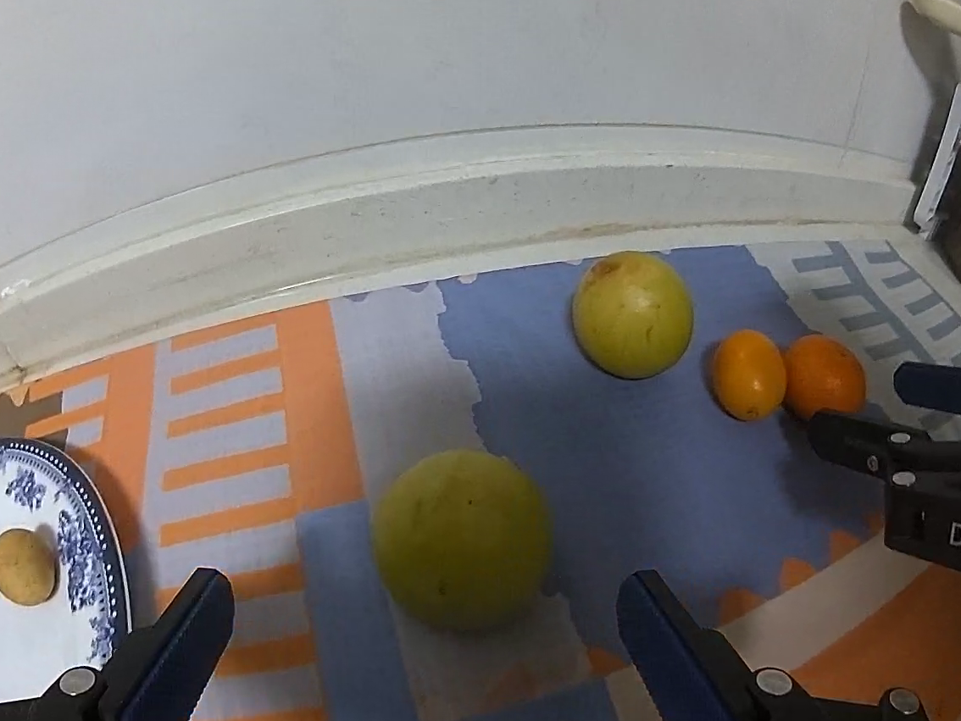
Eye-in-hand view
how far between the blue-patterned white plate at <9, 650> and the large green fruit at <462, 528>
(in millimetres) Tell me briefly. approx 174 mm
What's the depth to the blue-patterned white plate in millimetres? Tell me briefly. 134 mm, roughly.
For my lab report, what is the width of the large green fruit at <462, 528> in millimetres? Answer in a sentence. That'd be about 45 mm.
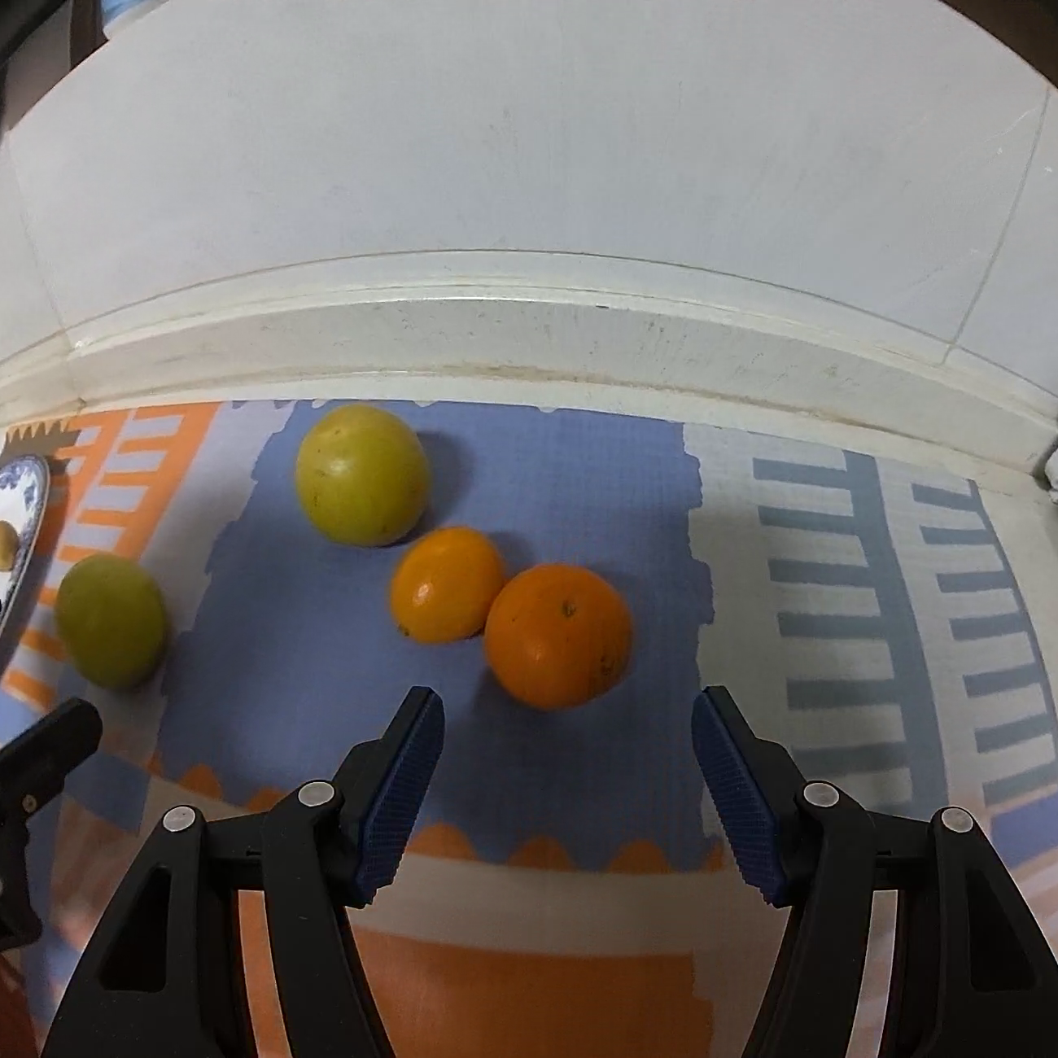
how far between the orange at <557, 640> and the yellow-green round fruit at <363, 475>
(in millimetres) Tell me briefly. approx 80 mm
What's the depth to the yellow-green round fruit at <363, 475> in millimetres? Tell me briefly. 146 mm, roughly.
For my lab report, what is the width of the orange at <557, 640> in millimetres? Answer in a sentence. That'd be about 40 mm.
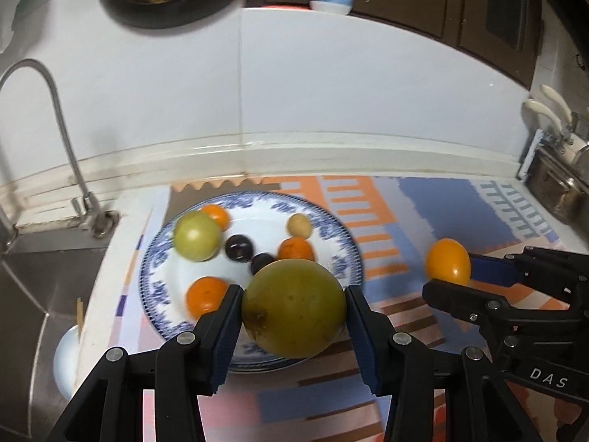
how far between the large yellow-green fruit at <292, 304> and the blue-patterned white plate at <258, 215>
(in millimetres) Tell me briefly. approx 208 mm
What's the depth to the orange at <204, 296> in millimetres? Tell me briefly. 179 mm, roughly.
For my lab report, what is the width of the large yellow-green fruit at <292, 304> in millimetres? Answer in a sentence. That'd be about 46 mm.
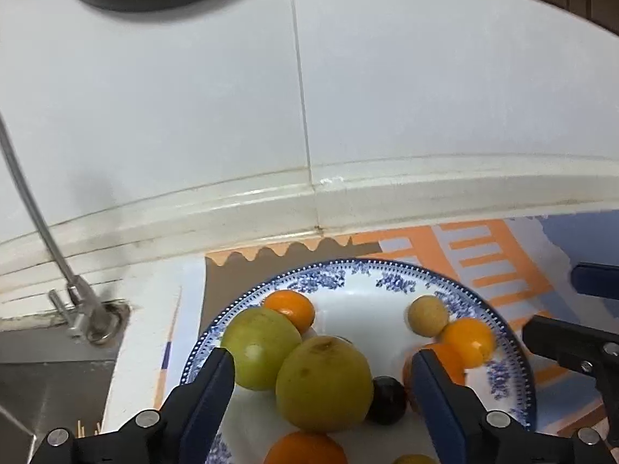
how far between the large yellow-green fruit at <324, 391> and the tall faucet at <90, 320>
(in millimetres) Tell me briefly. approx 226 mm
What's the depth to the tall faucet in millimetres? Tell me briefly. 237 mm, roughly.
